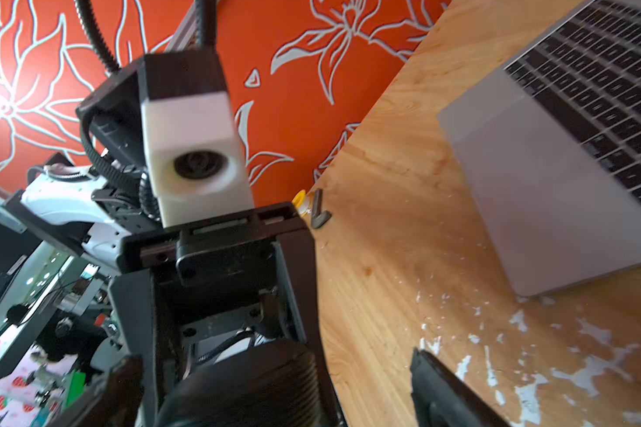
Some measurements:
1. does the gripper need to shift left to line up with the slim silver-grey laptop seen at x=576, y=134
No.
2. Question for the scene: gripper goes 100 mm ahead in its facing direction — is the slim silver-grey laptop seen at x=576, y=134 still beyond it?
Yes.
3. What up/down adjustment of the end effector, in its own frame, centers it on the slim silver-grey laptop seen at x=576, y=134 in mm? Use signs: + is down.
-19
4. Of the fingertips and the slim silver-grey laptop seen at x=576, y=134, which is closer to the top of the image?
The slim silver-grey laptop seen at x=576, y=134.
